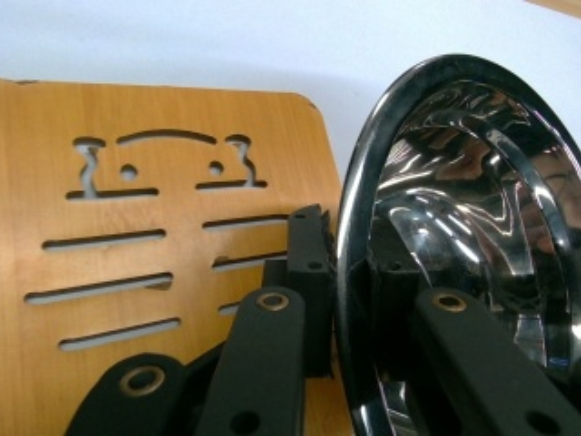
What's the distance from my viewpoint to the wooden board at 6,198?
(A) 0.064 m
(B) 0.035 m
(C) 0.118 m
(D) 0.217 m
(C) 0.118 m
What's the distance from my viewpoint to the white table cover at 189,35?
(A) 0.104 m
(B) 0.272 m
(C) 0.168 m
(C) 0.168 m
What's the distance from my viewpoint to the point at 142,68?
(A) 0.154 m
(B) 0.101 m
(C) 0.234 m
(A) 0.154 m
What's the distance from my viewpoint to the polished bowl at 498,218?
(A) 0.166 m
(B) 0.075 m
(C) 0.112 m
(A) 0.166 m
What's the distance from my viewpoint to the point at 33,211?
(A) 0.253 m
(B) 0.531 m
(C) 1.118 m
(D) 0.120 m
(D) 0.120 m
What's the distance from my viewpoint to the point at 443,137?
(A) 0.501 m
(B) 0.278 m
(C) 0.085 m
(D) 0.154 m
(D) 0.154 m
